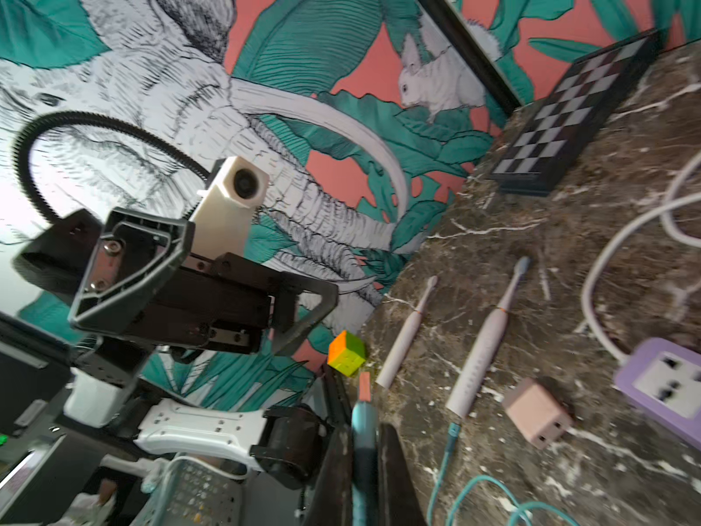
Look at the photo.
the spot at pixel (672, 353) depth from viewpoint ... 20.7 centimetres.
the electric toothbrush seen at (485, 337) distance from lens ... 36.1 centimetres.
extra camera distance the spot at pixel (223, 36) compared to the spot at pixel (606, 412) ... 32.4 centimetres.
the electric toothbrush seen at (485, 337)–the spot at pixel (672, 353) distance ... 17.1 centimetres.
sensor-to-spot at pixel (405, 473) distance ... 7.0 centimetres.
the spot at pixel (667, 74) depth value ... 39.0 centimetres.
